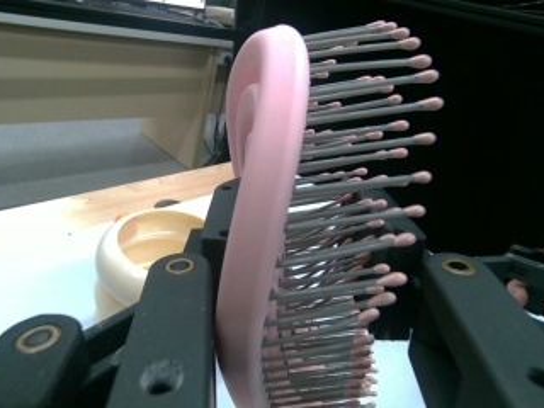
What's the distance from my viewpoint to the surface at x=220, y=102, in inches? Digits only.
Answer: 74.8
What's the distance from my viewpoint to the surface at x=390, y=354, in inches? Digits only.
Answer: 14.3
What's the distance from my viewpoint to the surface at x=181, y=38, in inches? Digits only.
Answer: 62.3
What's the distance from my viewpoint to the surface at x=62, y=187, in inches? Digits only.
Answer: 64.0
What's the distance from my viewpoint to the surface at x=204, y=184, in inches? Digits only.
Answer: 23.2
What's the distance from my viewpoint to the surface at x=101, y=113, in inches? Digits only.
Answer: 61.1
